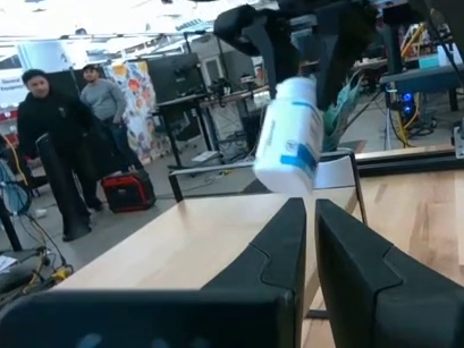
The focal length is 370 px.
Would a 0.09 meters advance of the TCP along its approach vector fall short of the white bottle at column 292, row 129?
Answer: Yes
